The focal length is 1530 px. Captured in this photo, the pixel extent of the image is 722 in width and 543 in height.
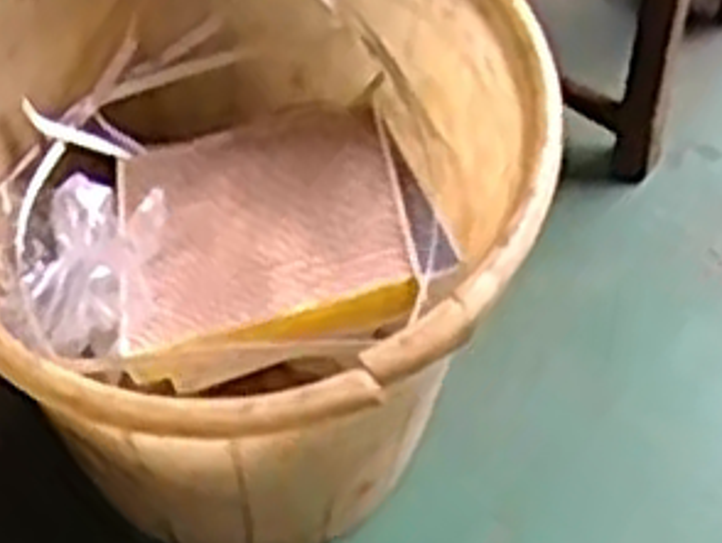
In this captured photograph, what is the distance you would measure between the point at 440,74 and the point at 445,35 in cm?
3.8

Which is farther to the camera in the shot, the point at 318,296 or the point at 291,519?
the point at 291,519

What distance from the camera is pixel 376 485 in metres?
1.320

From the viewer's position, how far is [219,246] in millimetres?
1190

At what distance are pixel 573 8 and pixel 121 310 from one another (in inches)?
38.83

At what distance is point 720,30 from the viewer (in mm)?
1812

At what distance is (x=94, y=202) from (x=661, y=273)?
70.8 centimetres

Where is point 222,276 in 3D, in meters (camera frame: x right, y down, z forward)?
(-0.105, 0.004, 1.157)

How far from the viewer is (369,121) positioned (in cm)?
132.3

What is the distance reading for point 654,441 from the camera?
5.452 feet

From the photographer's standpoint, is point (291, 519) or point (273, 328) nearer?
point (273, 328)

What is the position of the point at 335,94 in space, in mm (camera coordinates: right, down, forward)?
(-24, -156, 1377)

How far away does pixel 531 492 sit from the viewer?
1.641 m

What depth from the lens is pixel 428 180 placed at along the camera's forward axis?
1336 millimetres

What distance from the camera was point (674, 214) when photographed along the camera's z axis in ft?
5.604

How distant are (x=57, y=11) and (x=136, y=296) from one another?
29.8 cm

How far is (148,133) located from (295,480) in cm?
37.2

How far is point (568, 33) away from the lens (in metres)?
1.948

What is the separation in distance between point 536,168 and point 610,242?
0.588 metres

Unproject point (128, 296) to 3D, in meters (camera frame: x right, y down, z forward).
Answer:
(-0.170, 0.018, 1.115)
